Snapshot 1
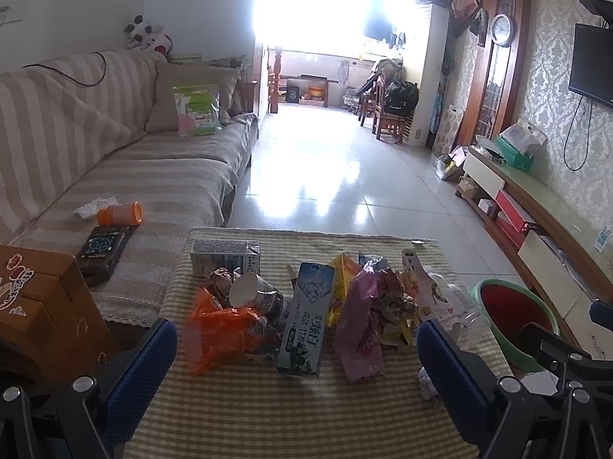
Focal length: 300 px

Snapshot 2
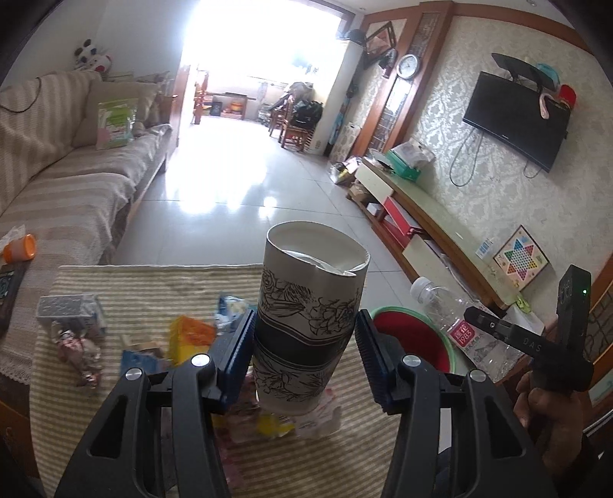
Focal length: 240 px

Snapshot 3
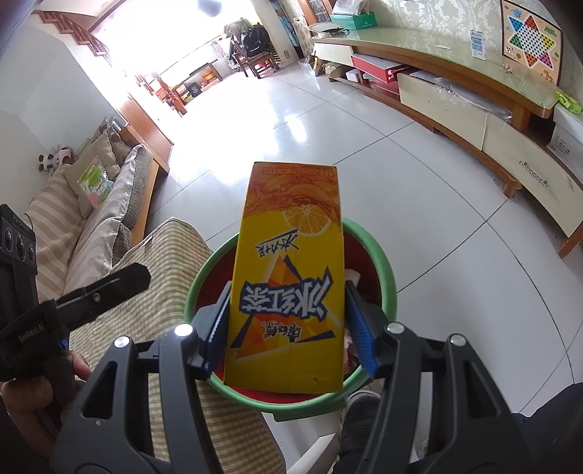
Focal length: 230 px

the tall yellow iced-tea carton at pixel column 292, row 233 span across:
5 centimetres
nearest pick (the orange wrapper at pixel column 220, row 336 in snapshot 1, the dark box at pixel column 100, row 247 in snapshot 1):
the orange wrapper
